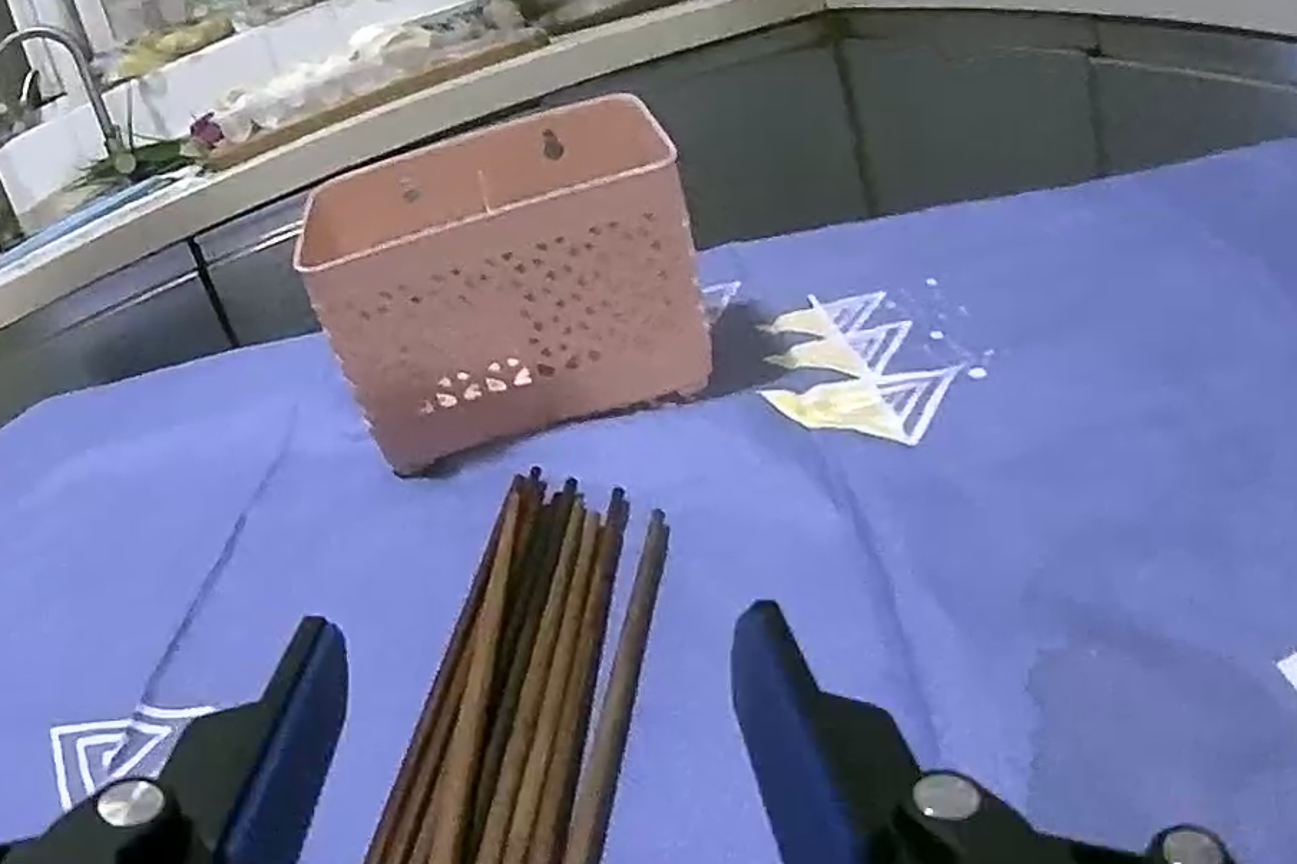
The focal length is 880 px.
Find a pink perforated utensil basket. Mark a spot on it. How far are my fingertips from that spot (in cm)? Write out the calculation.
Where the fingertips would meet: pixel (546, 661), depth ~ 12.9 cm
Pink perforated utensil basket: pixel (503, 280), depth ~ 35.7 cm
Forward = object depth - fingertip depth = 35.7 - 12.9 = 22.8 cm
Right of the fingertips ~ -1.6 cm
Down from the fingertips ~ -9.3 cm
Total distance = sqrt(forward**2 + right**2 + down**2) = sqrt(22.8**2 + (-1.6)**2 + (-9.3)**2) = 24.7 cm
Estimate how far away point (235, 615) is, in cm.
33.9
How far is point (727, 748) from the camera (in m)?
0.223
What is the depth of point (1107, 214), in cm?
42.8
